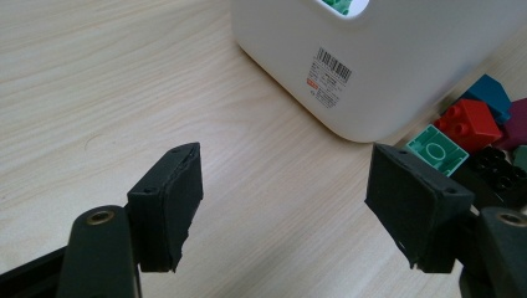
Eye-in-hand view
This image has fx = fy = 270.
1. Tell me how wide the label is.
25 millimeters
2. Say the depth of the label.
160 millimeters
